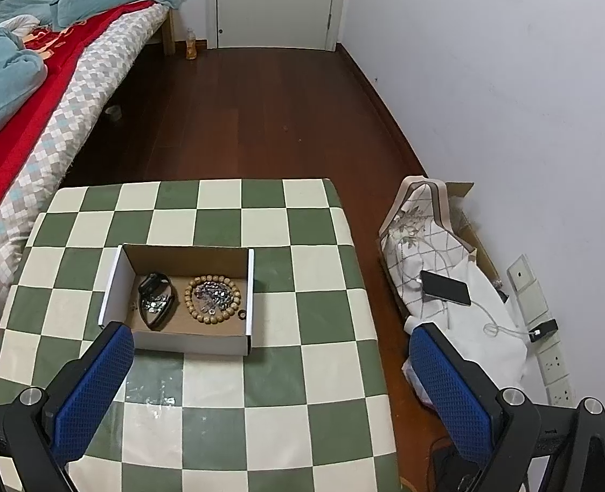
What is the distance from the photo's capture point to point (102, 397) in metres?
0.08

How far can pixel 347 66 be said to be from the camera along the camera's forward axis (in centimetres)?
205.4

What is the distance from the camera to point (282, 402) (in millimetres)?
378

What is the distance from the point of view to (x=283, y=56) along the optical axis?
2.04 m

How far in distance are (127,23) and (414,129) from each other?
1382 mm

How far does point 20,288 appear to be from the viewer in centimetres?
39.2

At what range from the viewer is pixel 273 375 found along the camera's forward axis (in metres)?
0.40

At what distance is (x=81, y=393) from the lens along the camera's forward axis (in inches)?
2.65

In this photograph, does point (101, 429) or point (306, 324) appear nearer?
point (101, 429)

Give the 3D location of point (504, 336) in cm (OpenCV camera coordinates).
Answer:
(49.5, 22.2, 67.9)

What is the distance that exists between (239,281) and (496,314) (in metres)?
0.67

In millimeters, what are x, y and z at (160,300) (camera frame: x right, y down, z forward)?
(-197, 79, 431)

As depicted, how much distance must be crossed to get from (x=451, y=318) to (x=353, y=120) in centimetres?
118.8

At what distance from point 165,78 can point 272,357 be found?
1893 millimetres

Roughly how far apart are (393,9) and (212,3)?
123.9 centimetres

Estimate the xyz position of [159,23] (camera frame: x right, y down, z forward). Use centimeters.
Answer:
(-72.2, -115.8, 132.4)

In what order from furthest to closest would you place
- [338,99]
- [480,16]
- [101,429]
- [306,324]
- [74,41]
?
1. [338,99]
2. [74,41]
3. [480,16]
4. [306,324]
5. [101,429]

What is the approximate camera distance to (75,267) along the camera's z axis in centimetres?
43.8

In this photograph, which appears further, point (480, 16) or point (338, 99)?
point (338, 99)

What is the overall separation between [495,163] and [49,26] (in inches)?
89.04

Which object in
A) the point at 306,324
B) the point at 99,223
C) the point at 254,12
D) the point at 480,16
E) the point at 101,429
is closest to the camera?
the point at 101,429

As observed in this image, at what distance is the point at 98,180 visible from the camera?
1.15 m

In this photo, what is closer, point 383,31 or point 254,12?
point 383,31
